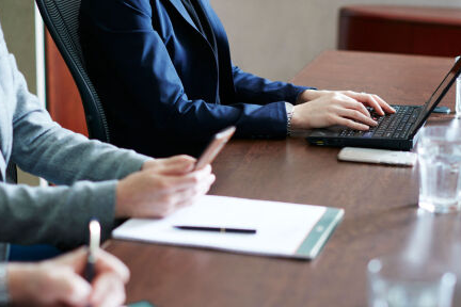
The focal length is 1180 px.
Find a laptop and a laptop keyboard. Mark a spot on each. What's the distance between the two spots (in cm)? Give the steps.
Laptop: at (397, 122), depth ≈ 194.6 cm
Laptop keyboard: at (388, 124), depth ≈ 193.4 cm
Gap across the image ≈ 1.6 cm
Depth gap = 194.6 − 193.4 = 1.2 cm
Distance = √(gap across the image² + depth gap²) = √(1.6² + 1.2²) = 2.0 cm
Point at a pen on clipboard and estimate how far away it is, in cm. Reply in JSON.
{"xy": [92, 257], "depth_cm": 132.5}
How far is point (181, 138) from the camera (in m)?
2.01
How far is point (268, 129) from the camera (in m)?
1.90
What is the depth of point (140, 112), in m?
2.02
